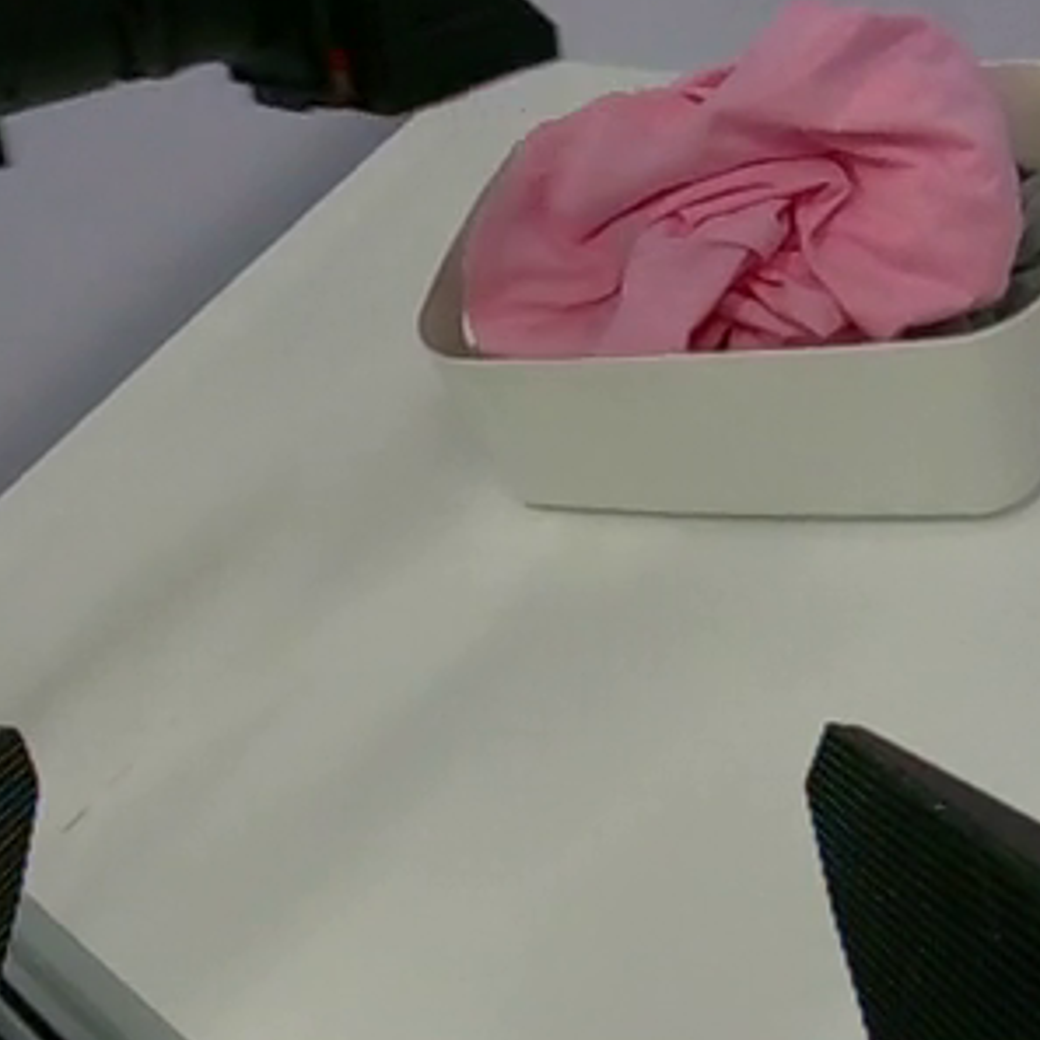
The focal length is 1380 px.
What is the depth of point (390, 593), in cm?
72.1
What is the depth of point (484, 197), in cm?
70.9
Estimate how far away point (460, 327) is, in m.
0.674
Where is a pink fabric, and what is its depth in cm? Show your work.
Location: (821, 190)
Edges: (489, 198), (1010, 157)
Size in the image = sqrt((1010 - 489)^2 + (198 - 157)^2) = 523 px
Actual size: about 22.6 cm
Distance = focal length * actual size / size in the image = 1380 * 22.6 / 523 = 59.6 cm
